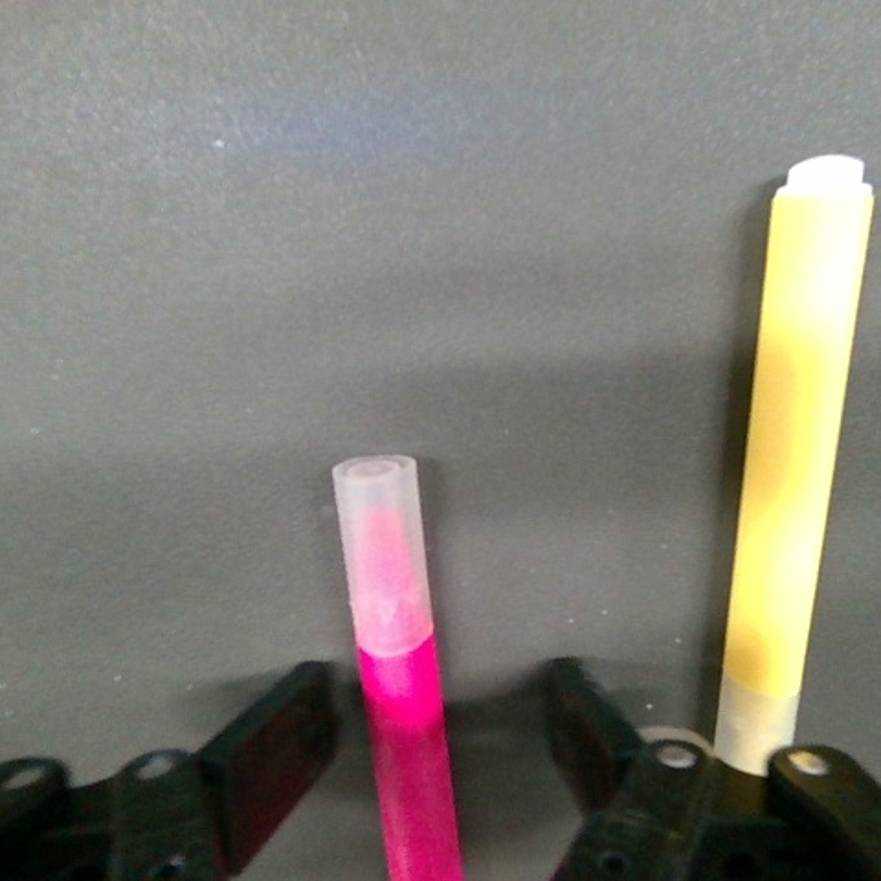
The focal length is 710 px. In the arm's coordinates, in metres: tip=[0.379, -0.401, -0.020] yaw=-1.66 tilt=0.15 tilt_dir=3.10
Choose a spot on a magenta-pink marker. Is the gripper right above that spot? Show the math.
Magenta-pink marker: pixel (393, 681)
Spot straight below the gripper: (441, 717)
Offset right in the picture: about -0.007 m
Offset up in the picture: about 0.023 m
Picture right, in the arm's axes = (cos(yaw), sin(yaw)) = (cos(-1.66), sin(-1.66)) = (-0.089, -0.996)
Picture up, in the arm's axes = (-sin(yaw), cos(yaw)) = (0.996, -0.089)
Move = offset right * picture right + offset up * picture up = -0.007 * (-0.089, -0.996) + 0.023 * (0.996, -0.089) = (0.024, 0.005) m
Target = tip + move = (0.379, -0.401) + (0.024, 0.005) = (0.403, -0.396) m
Length of the move = sqrt(0.024^2 + 0.005^2) = 0.025 m
Lined up (within 0.02 m)? 0.025 >= 0.02, so no
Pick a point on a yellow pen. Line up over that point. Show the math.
Yellow pen: pixel (797, 461)
Spot straight below the gripper: (441, 717)
Offset right in the picture: about 0.066 m
Offset up in the picture: about 0.065 m
Picture right, in the arm's axes = (cos(yaw), sin(yaw)) = (cos(-1.66), sin(-1.66)) = (-0.089, -0.996)
Picture up, in the arm's axes = (-sin(yaw), cos(yaw)) = (0.996, -0.089)
Move = offset right * picture right + offset up * picture up = 0.066 * (-0.089, -0.996) + 0.065 * (0.996, -0.089) = (0.059, -0.072) m
Target = tip + move = (0.379, -0.401) + (0.059, -0.072) = (0.438, -0.473) m
Length of the move = sqrt(0.059^2 + (-0.072)^2) = 0.093 m
Lined up to begin with (within 0.02 m)? 0.093 >= 0.02, so no
